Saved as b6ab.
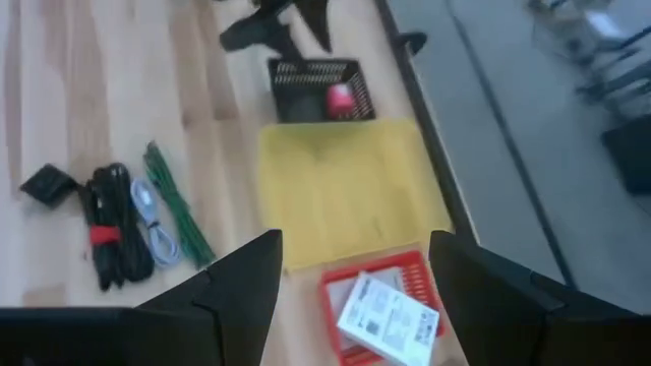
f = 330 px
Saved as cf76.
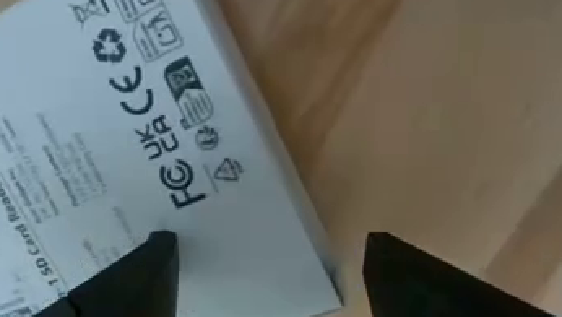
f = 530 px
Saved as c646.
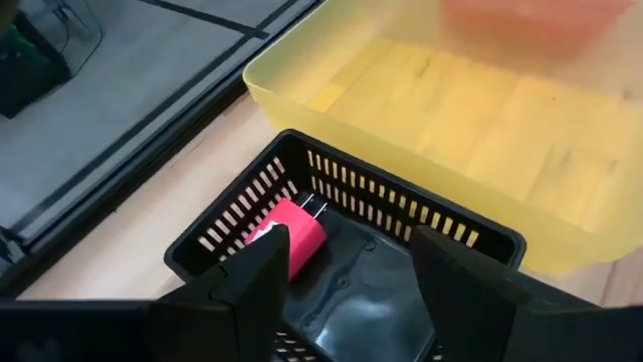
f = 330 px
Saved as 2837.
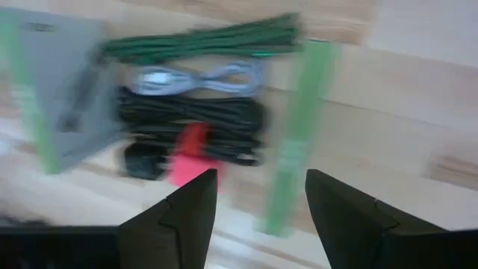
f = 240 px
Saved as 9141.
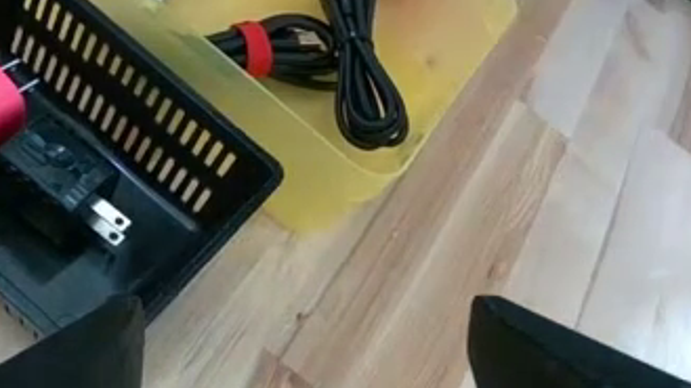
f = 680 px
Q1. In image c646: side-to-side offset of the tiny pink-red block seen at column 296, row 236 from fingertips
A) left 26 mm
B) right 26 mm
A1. A)

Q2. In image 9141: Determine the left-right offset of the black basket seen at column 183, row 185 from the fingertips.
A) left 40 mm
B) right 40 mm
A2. A)

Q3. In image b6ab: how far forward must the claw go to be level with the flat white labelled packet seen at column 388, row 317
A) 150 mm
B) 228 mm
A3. B)

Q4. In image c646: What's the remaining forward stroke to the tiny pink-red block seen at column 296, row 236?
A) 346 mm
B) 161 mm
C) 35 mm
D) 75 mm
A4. D)

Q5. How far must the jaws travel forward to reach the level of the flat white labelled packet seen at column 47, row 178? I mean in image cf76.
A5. 9 mm

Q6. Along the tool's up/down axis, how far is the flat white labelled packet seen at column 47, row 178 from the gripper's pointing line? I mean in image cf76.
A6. Up 14 mm

